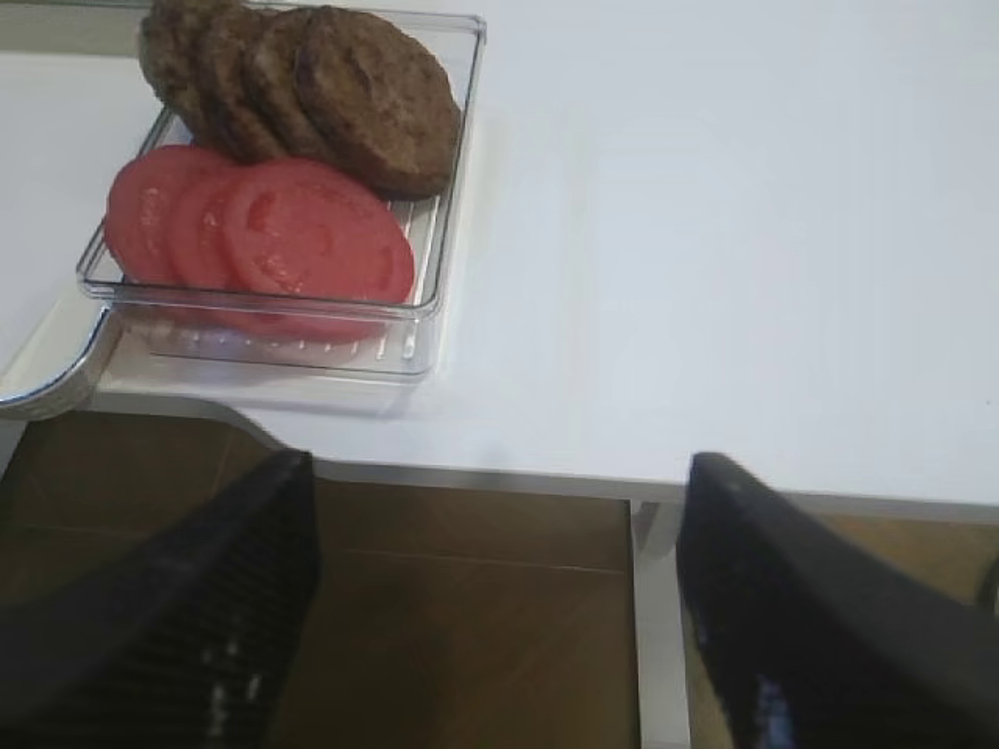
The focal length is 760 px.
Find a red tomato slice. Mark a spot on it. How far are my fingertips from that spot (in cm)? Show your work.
Where the fingertips would meet: at (500, 507), depth ≈ 12.2 cm
Red tomato slice: at (306, 233), depth ≈ 31.4 cm
Ahead = object depth - fingertip depth = 31.4 - 12.2 = 19.2 cm
Right of the fingertips ≈ -8.1 cm
Down from the fingertips ≈ -7.4 cm
Distance = √(ahead² + right² + down²) = √(19.2² + (-8.1)² + (-7.4)²) = 22.1 cm
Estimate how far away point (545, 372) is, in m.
0.318
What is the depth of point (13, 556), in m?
1.053
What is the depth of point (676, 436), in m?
0.301
